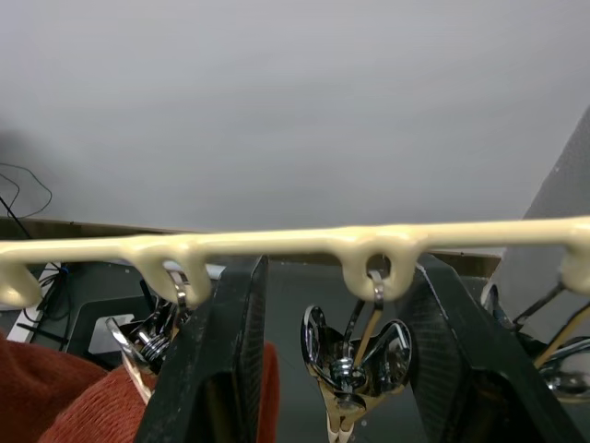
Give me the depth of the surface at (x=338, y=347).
The camera sees the surface at (x=338, y=347) at a depth of 102 millimetres.
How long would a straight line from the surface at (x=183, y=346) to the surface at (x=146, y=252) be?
The 3D distance between the surface at (x=183, y=346) and the surface at (x=146, y=252) comes to 20 millimetres.
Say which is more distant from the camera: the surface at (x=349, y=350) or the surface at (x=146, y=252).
In terms of distance to the camera, between the surface at (x=349, y=350) and the surface at (x=146, y=252) the larger belongs to the surface at (x=349, y=350).
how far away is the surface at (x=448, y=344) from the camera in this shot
The picture puts the surface at (x=448, y=344) at a depth of 64 millimetres.
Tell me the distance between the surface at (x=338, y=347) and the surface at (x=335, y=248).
The real-world distance between the surface at (x=338, y=347) and the surface at (x=335, y=248) is approximately 44 millimetres.
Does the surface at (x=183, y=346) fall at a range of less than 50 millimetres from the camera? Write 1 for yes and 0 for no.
0
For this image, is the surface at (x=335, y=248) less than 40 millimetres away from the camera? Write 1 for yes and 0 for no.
0
